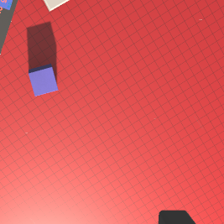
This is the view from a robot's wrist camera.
Q: From the camera, how far is the cube seen at (x=43, y=80)? Use a full sentence.
A: The cube seen at (x=43, y=80) appears at a camera distance of 36.6 centimeters.
Q: What is the depth value of pixel (x=38, y=27)? Use a full sentence.
A: The distance between the lens and pixel (x=38, y=27) is 37.6 centimeters.
Q: Estimate the distance between the camera and pixel (x=123, y=209). Use a full sentence.
A: Seen from the camera, pixel (x=123, y=209) lies at a depth of 45.1 centimeters.
Q: What's the z-distance of pixel (x=46, y=132) from the camera? Use a full sentence.
A: The z-distance from the camera to pixel (x=46, y=132) is 40.7 centimeters.
Q: What's the distance from my viewpoint to pixel (x=43, y=132)? Use a full sentence.
A: The camera is separated from pixel (x=43, y=132) by 40.7 centimeters.
Q: Say the depth of pixel (x=44, y=154). Use a full sentence.
A: In this image, the depth of pixel (x=44, y=154) is roughly 41.4 centimeters.
